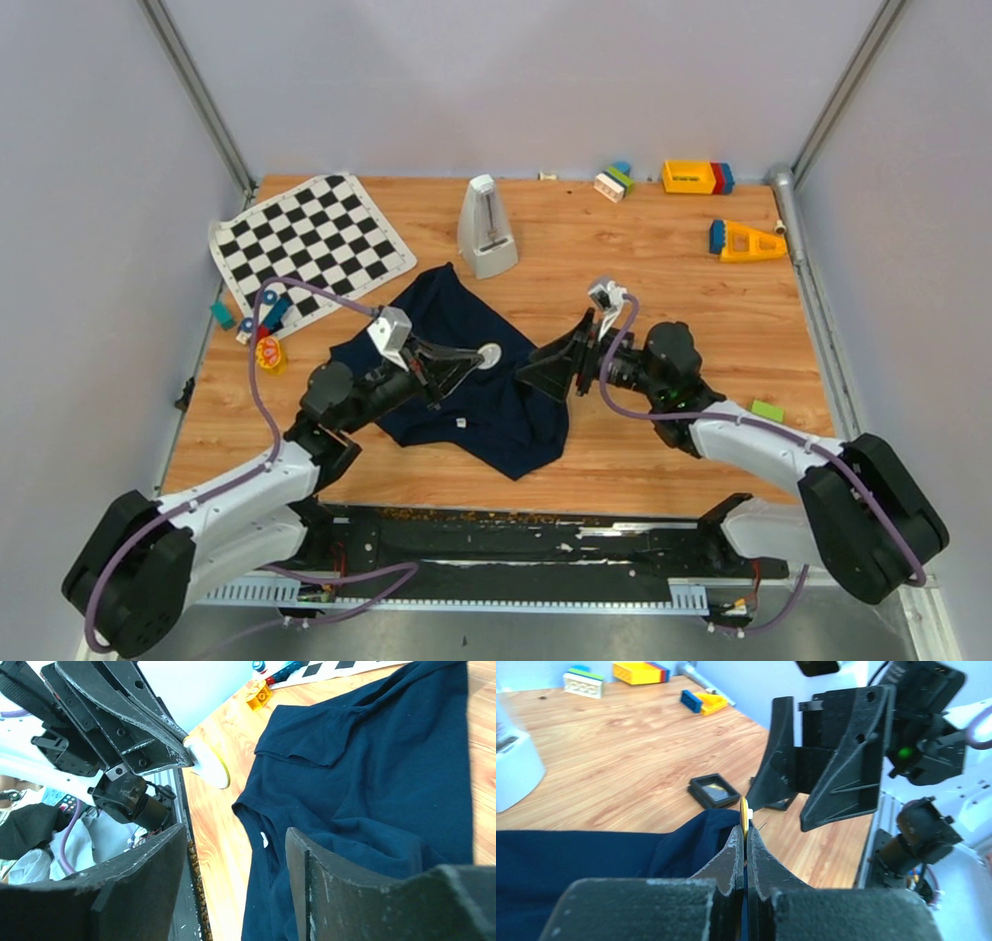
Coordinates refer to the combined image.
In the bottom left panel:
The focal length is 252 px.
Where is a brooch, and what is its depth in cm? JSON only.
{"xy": [209, 763], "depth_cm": 16.1}
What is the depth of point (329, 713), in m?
0.378
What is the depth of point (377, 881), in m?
0.065
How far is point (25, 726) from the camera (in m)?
0.312
